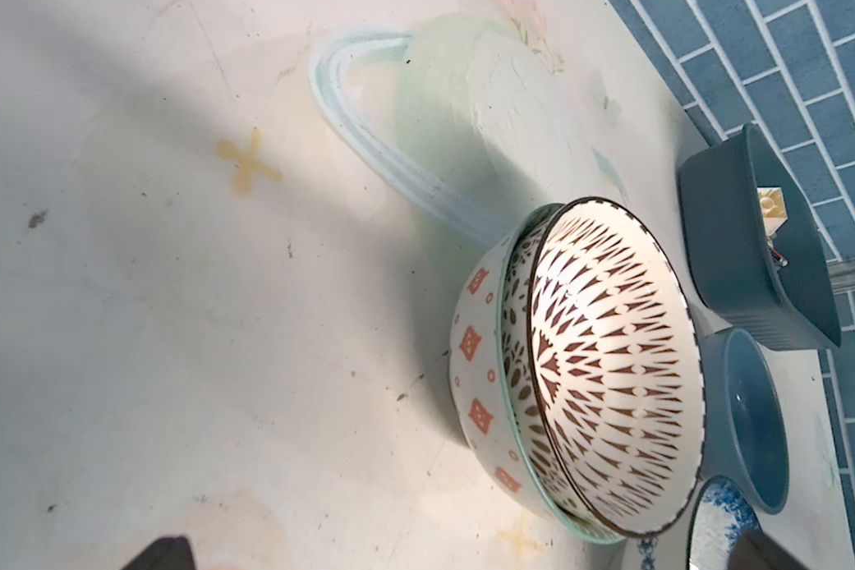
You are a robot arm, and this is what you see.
end effector tip to the patterned outer bowl seen at (477, 381) distance (cm) = 8.6
